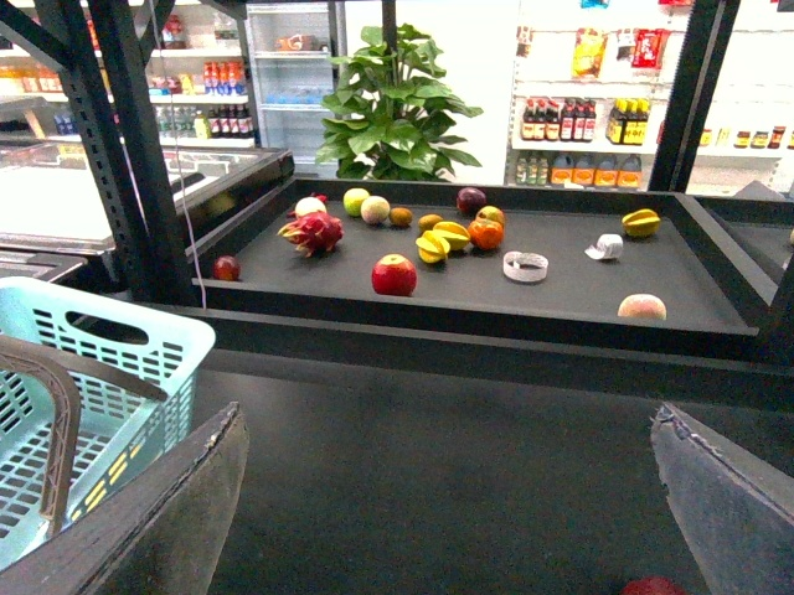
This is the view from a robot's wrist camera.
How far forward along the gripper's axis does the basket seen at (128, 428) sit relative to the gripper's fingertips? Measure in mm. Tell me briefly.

250 mm forward.

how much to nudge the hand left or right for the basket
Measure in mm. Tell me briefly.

My estimate is 252 mm to the left.

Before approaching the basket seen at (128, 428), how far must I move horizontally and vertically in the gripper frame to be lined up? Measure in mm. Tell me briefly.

You'd move 252 mm to the left and 250 mm down.

